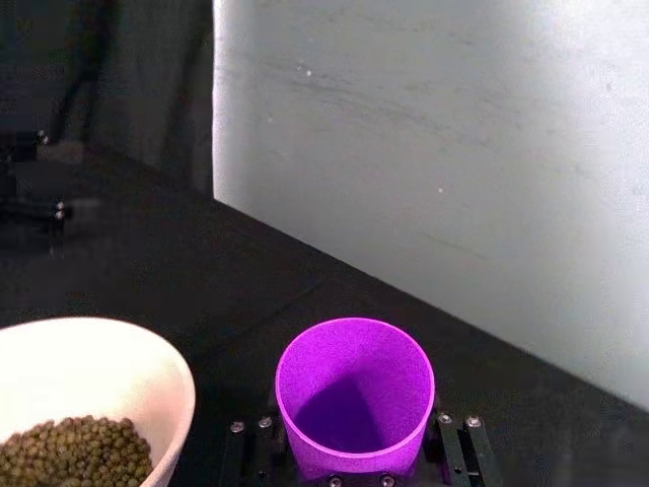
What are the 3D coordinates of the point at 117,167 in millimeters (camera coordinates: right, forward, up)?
(-345, 663, 127)

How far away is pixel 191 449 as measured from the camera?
261mm

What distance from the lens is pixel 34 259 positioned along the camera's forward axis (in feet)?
1.342

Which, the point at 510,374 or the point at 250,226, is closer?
the point at 510,374

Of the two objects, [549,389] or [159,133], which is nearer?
[549,389]

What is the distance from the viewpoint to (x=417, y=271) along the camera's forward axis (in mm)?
783

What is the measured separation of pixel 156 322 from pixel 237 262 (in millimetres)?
126

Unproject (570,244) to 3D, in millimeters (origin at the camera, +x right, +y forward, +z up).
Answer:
(383, 615, 0)

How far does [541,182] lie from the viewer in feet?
2.008

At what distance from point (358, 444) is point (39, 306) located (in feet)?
1.073

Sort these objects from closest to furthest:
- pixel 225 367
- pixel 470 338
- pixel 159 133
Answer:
pixel 225 367, pixel 470 338, pixel 159 133

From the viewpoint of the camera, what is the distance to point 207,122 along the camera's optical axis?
881mm

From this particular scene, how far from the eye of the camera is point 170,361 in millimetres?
220

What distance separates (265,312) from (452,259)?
0.453m

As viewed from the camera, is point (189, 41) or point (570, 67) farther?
point (189, 41)

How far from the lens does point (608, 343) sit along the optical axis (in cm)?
62.8

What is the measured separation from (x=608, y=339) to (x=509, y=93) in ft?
1.365

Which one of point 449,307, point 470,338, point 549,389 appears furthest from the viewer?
point 449,307

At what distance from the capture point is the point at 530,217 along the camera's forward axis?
0.636 metres

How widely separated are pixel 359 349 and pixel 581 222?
0.581 m

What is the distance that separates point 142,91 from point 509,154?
0.710 m

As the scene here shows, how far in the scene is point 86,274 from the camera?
40.1cm

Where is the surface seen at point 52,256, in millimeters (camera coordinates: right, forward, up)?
(-286, 417, -13)
